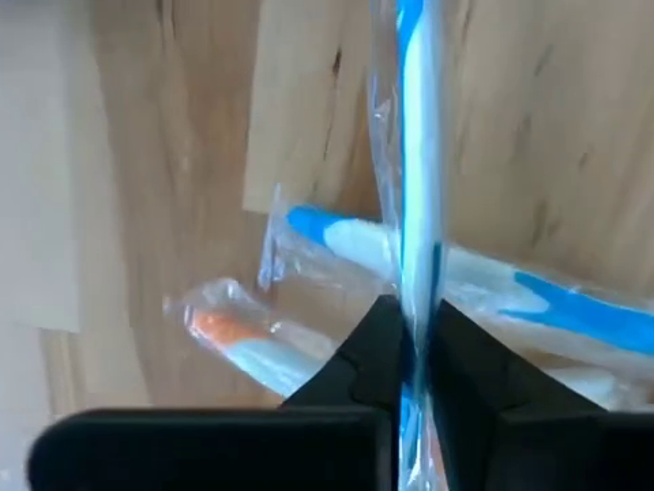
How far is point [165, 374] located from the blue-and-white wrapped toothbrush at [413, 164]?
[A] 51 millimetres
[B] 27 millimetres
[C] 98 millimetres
[C] 98 millimetres

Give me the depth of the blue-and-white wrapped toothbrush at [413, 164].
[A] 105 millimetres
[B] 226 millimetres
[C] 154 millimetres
[A] 105 millimetres

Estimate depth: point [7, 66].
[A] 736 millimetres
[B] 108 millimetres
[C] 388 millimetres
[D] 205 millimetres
[B] 108 millimetres

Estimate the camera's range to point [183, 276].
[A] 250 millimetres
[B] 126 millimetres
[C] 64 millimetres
[B] 126 millimetres

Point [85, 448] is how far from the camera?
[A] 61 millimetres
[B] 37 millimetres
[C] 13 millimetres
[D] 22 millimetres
[B] 37 millimetres

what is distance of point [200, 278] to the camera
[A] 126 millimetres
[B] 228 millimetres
[A] 126 millimetres

